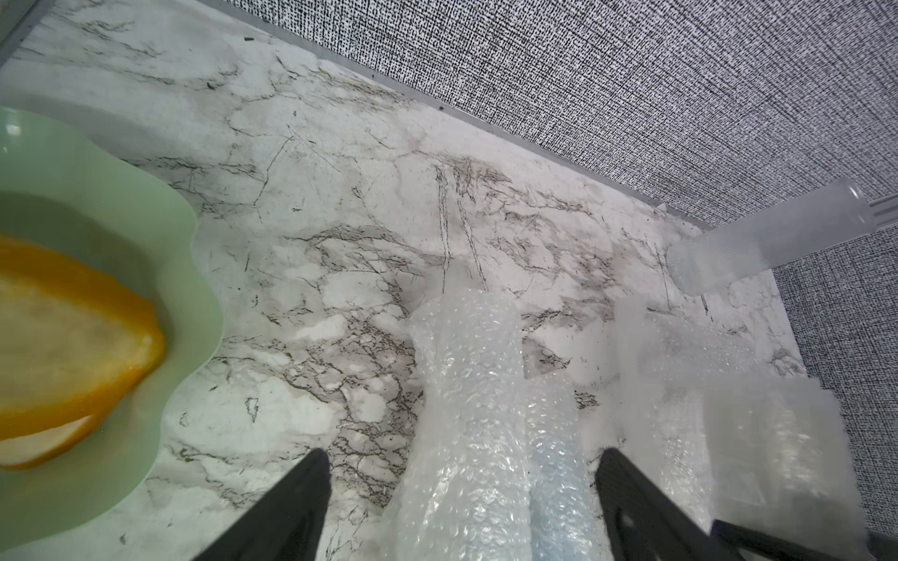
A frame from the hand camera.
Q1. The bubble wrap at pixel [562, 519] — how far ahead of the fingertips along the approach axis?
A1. 7.5 cm

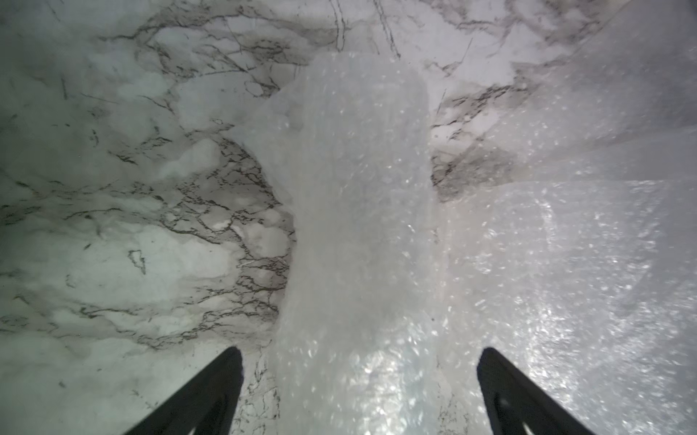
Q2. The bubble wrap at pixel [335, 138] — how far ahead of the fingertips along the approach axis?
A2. 6.0 cm

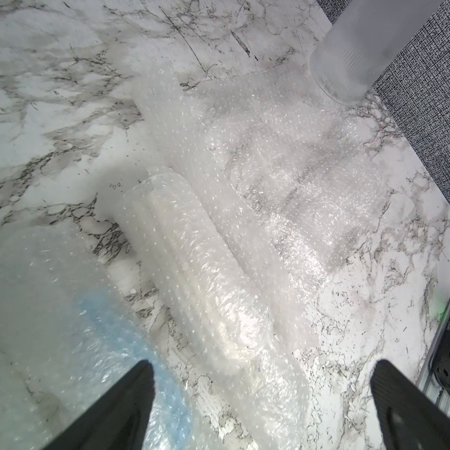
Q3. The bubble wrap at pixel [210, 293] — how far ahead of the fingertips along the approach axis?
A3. 9.5 cm

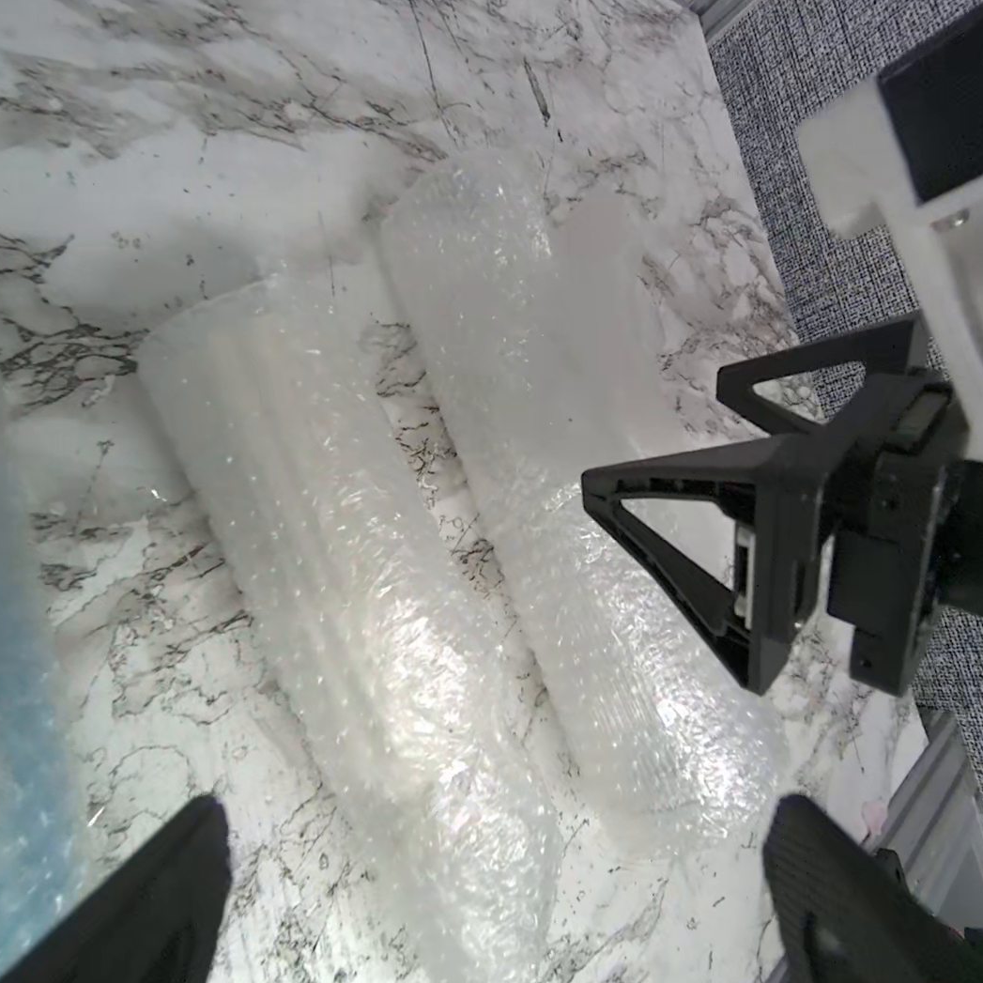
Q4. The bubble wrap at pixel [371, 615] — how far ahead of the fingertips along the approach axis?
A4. 10.1 cm

